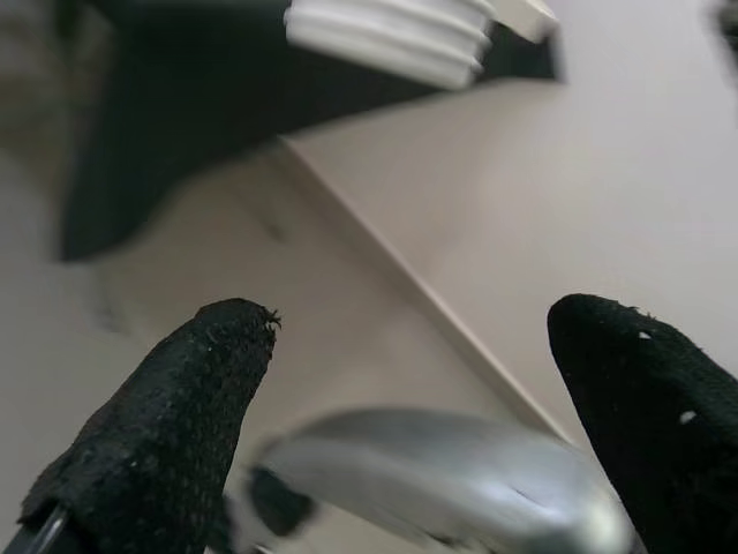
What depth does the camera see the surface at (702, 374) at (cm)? ~6.5 cm
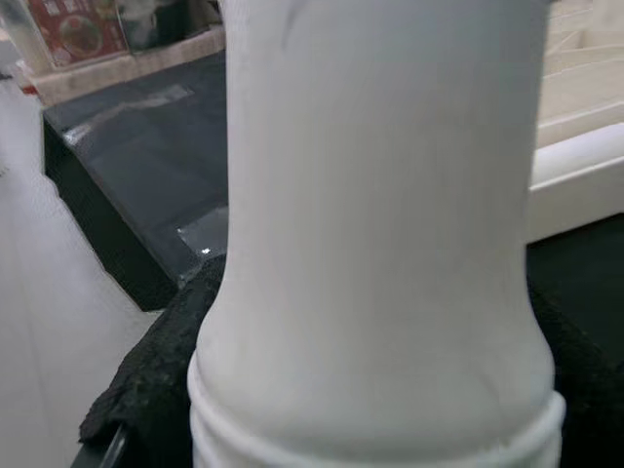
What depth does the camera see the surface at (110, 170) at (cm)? ~39.4 cm
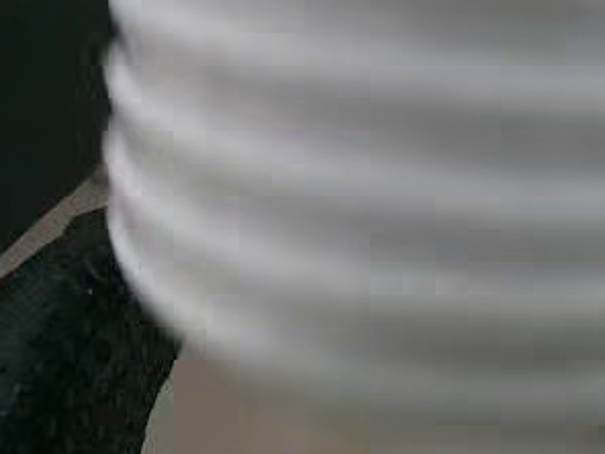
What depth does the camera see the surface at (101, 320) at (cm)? ~7.4 cm
